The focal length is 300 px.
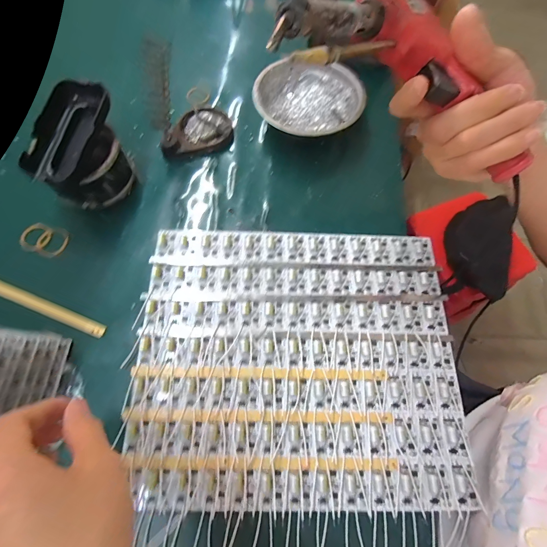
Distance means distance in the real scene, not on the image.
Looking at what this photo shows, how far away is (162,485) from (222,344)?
0.118 metres

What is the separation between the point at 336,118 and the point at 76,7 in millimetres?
532

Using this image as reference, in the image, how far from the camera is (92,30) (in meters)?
0.538

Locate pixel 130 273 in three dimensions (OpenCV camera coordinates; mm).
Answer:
(-148, 0, 312)

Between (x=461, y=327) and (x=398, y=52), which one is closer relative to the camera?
(x=398, y=52)

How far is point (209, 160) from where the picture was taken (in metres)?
0.356

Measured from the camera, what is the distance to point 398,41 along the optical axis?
18.3 cm

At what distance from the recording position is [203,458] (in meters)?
0.249

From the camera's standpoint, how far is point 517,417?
22.2 cm

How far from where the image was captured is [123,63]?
0.535m

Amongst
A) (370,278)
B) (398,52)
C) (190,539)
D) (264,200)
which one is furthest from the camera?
(264,200)

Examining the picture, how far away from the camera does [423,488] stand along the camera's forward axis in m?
0.246

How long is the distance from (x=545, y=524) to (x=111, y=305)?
35.3cm

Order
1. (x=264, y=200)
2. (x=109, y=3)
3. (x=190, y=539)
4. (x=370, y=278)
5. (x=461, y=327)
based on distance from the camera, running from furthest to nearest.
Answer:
1. (x=461, y=327)
2. (x=109, y=3)
3. (x=264, y=200)
4. (x=370, y=278)
5. (x=190, y=539)

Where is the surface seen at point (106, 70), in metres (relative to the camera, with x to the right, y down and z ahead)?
(-0.297, -0.362, 0.538)

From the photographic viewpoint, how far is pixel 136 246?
325 millimetres

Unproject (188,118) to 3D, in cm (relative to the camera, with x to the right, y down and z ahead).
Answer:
(-10.6, -19.5, 37.9)

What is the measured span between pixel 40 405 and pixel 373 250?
0.301 meters

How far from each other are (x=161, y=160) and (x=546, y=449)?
1.394ft

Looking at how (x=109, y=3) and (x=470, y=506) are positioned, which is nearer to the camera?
(x=470, y=506)

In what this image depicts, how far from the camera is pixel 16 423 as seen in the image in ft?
0.531

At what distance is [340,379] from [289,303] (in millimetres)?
83
